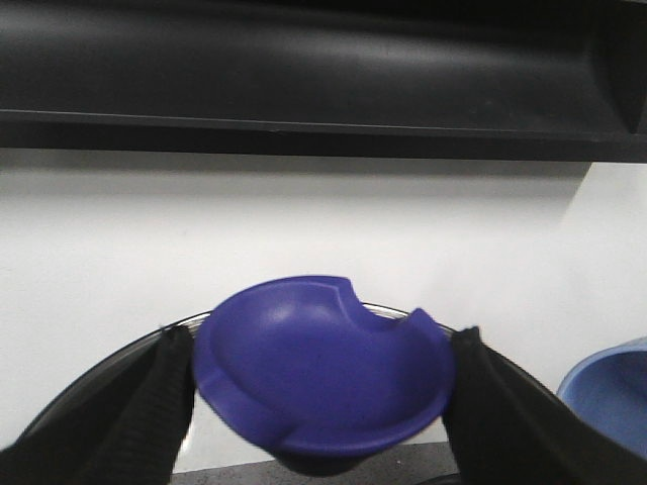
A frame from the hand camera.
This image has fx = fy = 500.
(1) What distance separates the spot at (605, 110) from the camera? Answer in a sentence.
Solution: The scene depth at the spot at (605, 110) is 406 mm.
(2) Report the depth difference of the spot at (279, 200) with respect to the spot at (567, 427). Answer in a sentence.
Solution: Taking the spot at (567, 427) as the reference, the spot at (279, 200) is farther away by 333 mm.
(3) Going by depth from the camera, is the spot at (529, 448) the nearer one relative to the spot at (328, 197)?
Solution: Yes
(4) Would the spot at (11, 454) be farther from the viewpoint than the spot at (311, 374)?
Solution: No
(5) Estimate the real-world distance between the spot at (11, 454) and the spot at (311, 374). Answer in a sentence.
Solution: distance from the spot at (11, 454) to the spot at (311, 374) is roughly 69 mm
